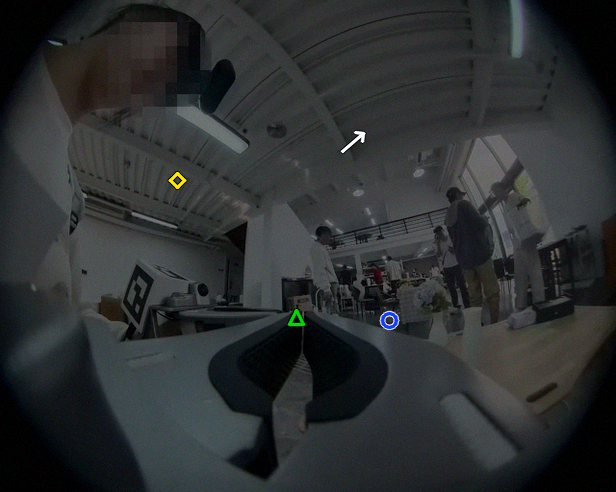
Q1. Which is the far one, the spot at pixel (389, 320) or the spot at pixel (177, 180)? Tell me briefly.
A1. The spot at pixel (389, 320), by depth.

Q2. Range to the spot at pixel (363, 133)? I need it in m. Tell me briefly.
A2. 1.54 m.

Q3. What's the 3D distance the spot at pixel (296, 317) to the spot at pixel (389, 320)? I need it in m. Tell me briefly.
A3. About 3.39 m, straight-line.

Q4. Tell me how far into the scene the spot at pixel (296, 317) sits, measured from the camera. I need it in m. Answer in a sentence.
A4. The camera is 0.10 m from the spot at pixel (296, 317).

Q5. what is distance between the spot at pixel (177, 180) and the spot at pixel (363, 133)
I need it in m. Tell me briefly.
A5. About 3.09 m.

